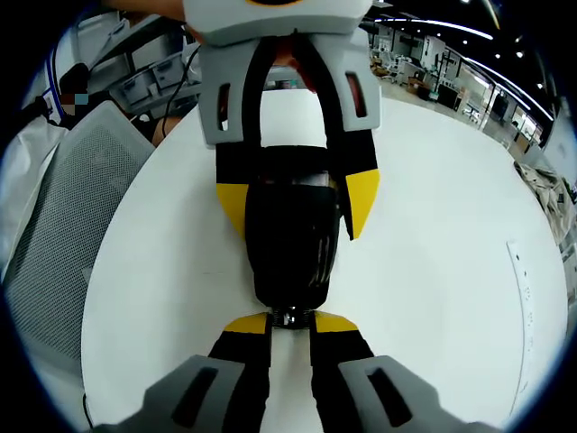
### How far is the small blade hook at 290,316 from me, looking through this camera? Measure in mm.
103 millimetres

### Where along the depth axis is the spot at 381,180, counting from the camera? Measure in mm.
198 millimetres

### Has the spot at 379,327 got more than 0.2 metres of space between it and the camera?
no

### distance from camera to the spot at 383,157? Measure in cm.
22.5 centimetres

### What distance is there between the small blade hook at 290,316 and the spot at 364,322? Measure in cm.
5.8 centimetres

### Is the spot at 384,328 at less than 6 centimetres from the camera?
no

